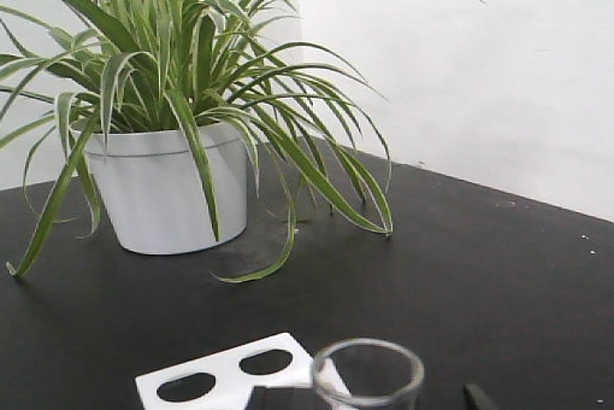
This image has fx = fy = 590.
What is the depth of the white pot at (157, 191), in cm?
57.3
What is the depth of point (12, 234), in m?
0.727
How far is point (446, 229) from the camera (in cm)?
67.9
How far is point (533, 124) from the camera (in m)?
0.712
